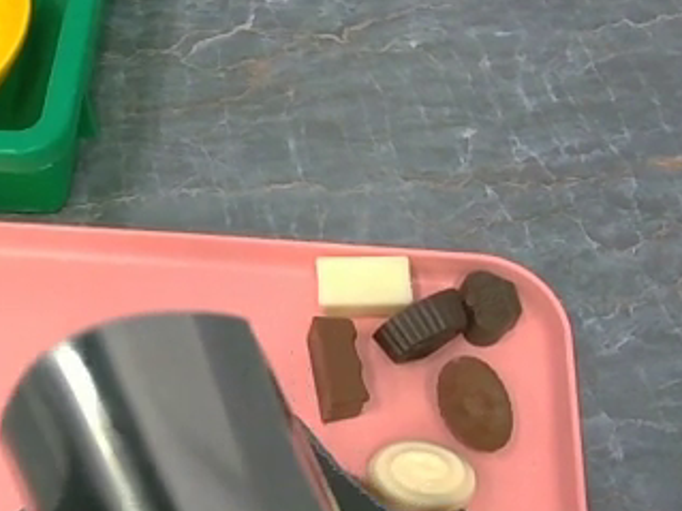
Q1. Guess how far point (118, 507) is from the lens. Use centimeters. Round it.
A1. 7 centimeters

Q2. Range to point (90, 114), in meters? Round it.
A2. 0.37 meters

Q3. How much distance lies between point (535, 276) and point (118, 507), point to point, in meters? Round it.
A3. 0.30 meters

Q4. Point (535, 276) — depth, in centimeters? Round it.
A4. 36 centimeters

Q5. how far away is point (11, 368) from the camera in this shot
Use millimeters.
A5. 313 millimeters

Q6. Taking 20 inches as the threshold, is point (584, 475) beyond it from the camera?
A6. no

